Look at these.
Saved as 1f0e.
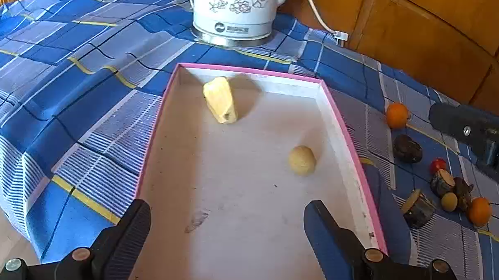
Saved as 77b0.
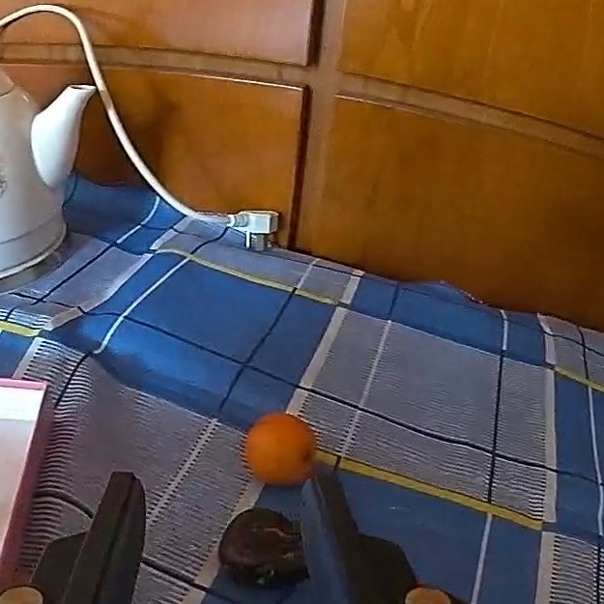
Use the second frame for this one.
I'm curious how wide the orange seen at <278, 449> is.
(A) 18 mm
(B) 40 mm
B
